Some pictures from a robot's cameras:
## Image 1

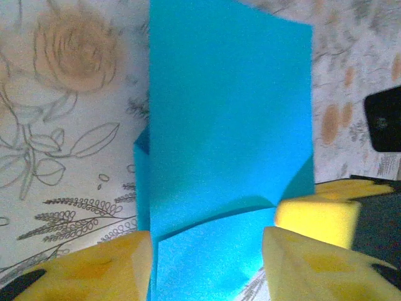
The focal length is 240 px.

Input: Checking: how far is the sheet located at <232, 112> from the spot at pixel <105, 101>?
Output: 6.0 centimeters or so.
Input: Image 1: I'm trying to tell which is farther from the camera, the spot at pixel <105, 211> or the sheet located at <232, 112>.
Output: The sheet located at <232, 112> is the more distant one.
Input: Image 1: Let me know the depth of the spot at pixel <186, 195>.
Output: Maybe 11.4 centimeters.
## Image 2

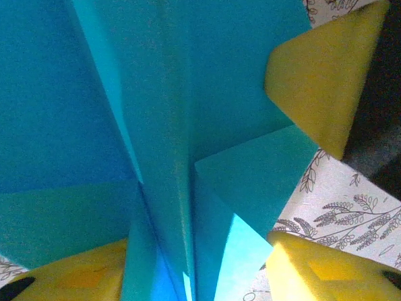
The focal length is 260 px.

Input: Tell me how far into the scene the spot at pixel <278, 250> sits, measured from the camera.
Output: Approximately 7.9 centimeters.
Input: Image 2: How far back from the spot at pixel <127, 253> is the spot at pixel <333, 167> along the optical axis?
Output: Depth difference is 4.8 centimeters.
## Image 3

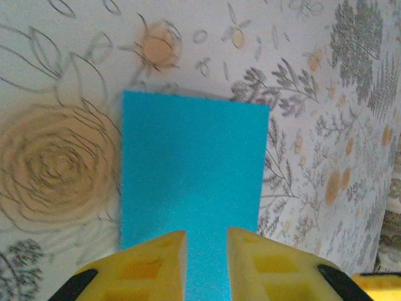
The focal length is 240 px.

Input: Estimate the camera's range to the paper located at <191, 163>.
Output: About 11.0 centimeters.
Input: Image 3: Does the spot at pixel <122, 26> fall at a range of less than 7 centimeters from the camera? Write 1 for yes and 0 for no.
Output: 0
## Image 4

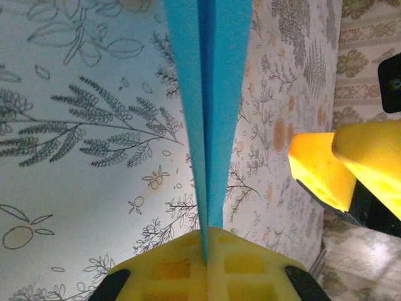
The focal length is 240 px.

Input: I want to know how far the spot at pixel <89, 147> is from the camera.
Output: 10.2 centimeters from the camera.
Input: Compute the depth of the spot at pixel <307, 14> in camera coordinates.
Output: It's about 33.8 centimeters away.
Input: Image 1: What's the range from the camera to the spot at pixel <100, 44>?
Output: Its depth is about 8.8 centimeters.
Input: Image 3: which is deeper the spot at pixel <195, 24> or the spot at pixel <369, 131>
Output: The spot at pixel <369, 131> is further.
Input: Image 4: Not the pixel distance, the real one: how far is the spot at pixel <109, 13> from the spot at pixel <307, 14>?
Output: Somewhere around 32.7 centimeters.
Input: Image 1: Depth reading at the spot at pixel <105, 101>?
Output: The spot at pixel <105, 101> sits about 9.3 centimeters away.
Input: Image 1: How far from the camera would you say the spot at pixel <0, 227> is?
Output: Maybe 7.8 centimeters.
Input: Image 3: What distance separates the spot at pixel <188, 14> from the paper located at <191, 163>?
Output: ~6.3 centimeters
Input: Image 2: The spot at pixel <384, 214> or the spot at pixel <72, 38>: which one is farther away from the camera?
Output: My answer is the spot at pixel <384, 214>.
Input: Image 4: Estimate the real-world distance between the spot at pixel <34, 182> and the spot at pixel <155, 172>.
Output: 5.8 centimeters
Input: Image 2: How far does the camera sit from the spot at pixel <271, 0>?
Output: Estimated at 7.8 centimeters.
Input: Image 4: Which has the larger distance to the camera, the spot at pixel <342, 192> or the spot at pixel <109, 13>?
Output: The spot at pixel <342, 192> sits farther back.
